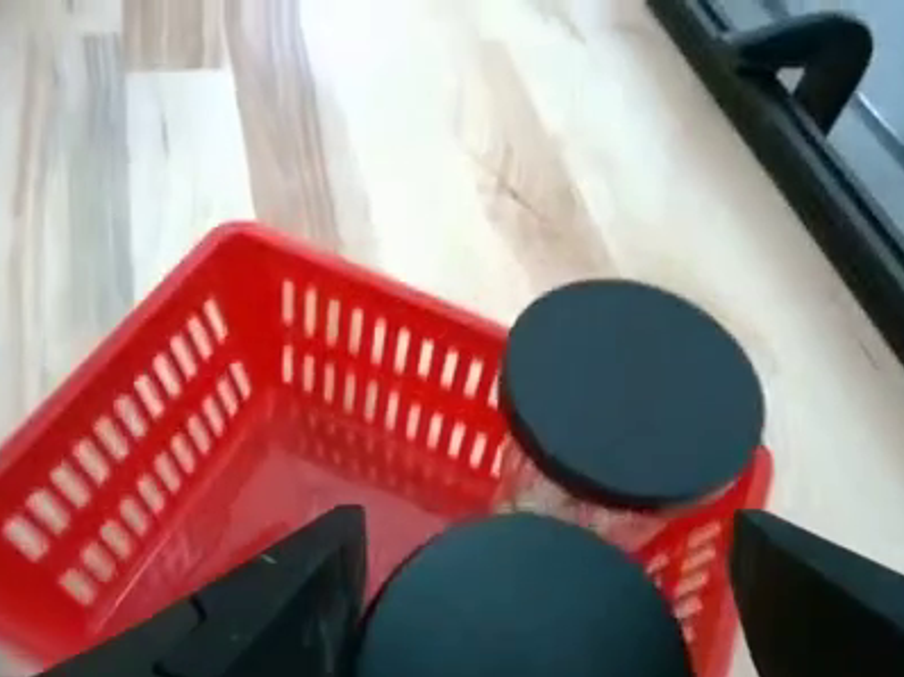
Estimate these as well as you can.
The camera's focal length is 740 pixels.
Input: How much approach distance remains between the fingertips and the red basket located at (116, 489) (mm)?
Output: 68 mm
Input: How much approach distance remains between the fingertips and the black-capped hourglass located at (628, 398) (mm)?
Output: 21 mm
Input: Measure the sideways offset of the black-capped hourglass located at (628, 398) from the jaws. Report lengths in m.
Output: Right: 0.014 m
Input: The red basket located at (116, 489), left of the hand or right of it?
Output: Left
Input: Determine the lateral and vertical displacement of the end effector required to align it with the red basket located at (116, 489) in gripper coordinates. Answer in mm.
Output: Left: 101 mm and down: 27 mm
